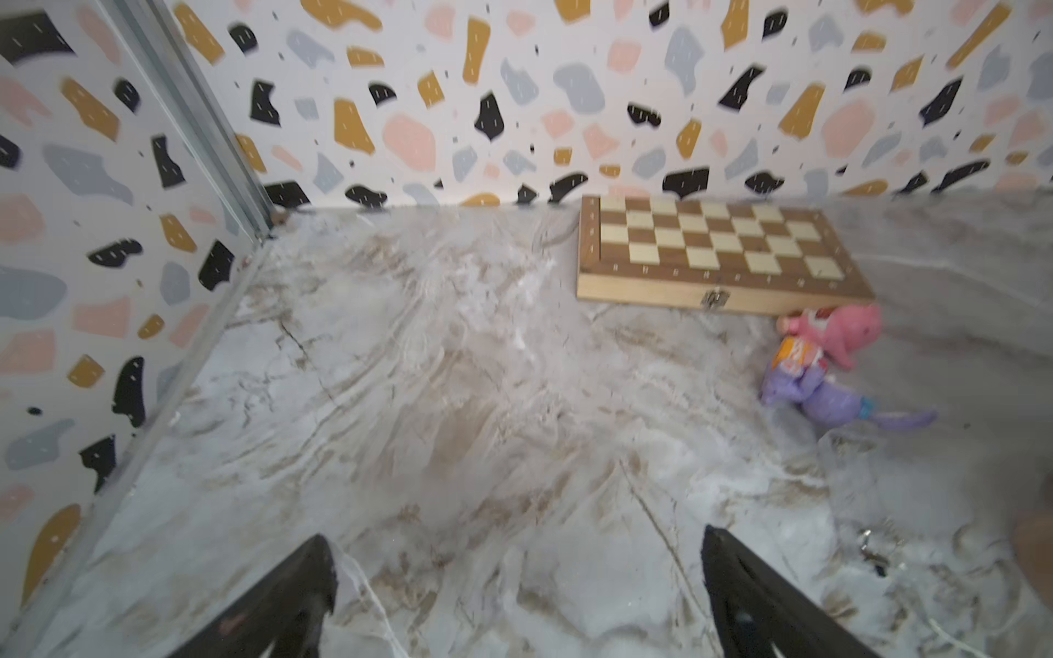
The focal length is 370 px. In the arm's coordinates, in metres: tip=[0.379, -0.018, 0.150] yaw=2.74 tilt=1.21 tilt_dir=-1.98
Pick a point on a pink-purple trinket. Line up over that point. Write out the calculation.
Pink-purple trinket: pixel (816, 369)
Going straight down, the gripper lands at: (522, 629)
Gap right in the image ≈ 0.200 m
Gap up in the image ≈ 0.126 m
Image right, in the arm's axes = (cos(yaw), sin(yaw)) = (cos(2.74), sin(2.74)) = (-0.920, 0.391)
Image up, in the arm's axes = (-sin(yaw), cos(yaw)) = (-0.391, -0.920)
Move = gap right * image right + gap up * image up = 0.200 * (-0.920, 0.391) + 0.126 * (-0.391, -0.920) = (-0.233, -0.038) m
Goal = tip + move = (0.379, -0.018) + (-0.233, -0.038) = (0.146, -0.056) m
Distance to move = sqrt((-0.233)^2 + (-0.038)^2) = 0.236 m
Lined up before the move (within 0.02 m)? 0.236 >= 0.02, so no
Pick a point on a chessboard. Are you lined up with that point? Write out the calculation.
Chessboard: pixel (712, 245)
Going straight down, the gripper lands at: (522, 629)
Gap right in the image ≈ 0.175 m
Gap up in the image ≈ 0.257 m
Image right, in the arm's axes = (cos(yaw), sin(yaw)) = (cos(2.74), sin(2.74)) = (-0.920, 0.391)
Image up, in the arm's axes = (-sin(yaw), cos(yaw)) = (-0.391, -0.920)
Move = gap right * image right + gap up * image up = 0.175 * (-0.920, 0.391) + 0.257 * (-0.391, -0.920) = (-0.261, -0.168) m
Goal = tip + move = (0.379, -0.018) + (-0.261, -0.168) = (0.118, -0.186) m
Distance to move = sqrt((-0.261)^2 + (-0.168)^2) = 0.310 m
Lined up (within 0.02 m)? 0.310 >= 0.02, so no
